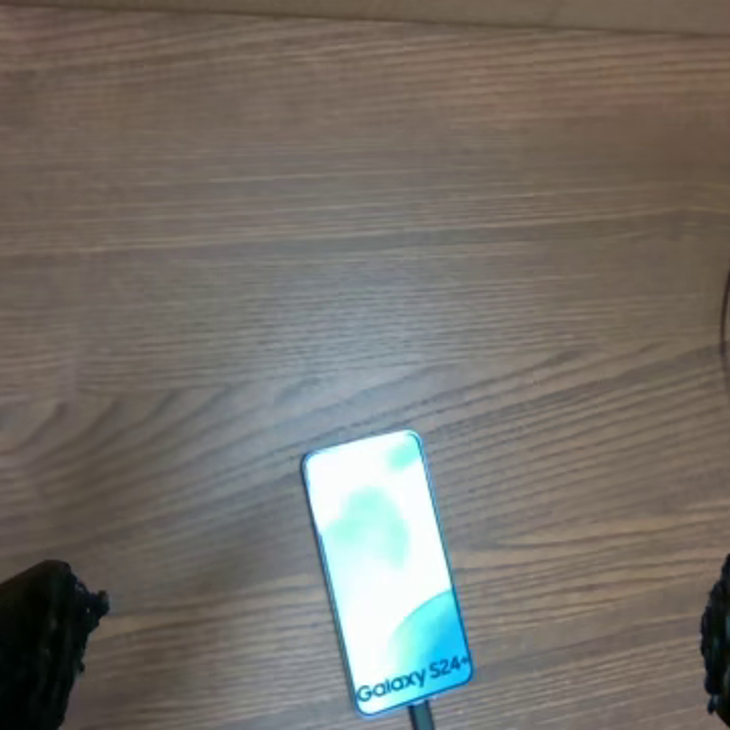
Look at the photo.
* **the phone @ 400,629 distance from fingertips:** 0.33 m
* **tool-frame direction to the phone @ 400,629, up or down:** down
